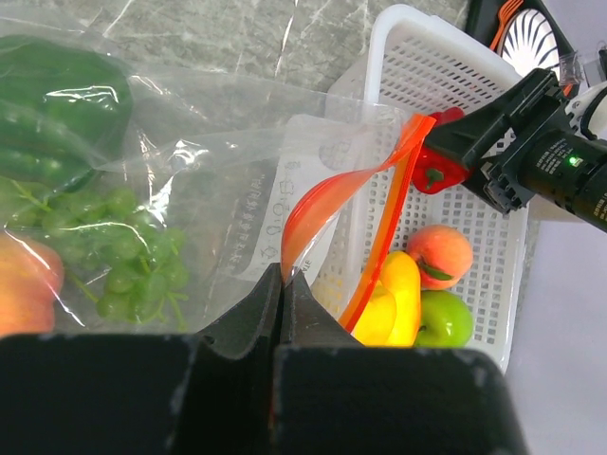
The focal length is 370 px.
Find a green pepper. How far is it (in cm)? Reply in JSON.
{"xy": [66, 100], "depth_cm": 24.4}
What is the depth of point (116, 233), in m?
0.258
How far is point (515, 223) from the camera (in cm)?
42.9
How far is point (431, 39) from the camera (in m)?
0.300
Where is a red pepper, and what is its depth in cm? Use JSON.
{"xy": [437, 172], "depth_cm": 38.1}
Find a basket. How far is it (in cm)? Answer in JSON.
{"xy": [424, 66], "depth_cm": 34.0}
